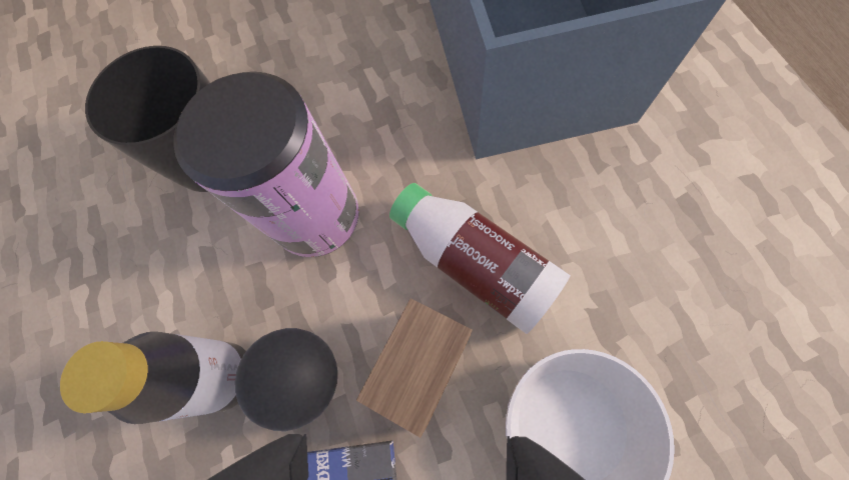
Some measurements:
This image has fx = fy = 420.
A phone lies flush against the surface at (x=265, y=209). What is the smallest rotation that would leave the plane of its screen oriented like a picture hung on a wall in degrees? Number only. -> 0
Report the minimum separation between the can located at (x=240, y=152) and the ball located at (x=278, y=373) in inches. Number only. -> 2.1
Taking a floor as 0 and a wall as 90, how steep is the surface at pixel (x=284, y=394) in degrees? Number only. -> 25
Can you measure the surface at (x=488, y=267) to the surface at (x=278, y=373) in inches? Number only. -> 5.1
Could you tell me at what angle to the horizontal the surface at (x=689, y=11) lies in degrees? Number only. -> 90
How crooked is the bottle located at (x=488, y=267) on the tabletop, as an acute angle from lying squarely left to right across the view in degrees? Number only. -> 38
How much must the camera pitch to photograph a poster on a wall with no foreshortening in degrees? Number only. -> 72
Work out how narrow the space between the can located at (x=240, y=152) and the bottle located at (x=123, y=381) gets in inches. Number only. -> 2.8
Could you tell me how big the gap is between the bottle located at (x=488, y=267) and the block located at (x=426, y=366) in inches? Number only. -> 0.8
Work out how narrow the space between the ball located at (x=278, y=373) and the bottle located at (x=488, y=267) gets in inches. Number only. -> 3.2
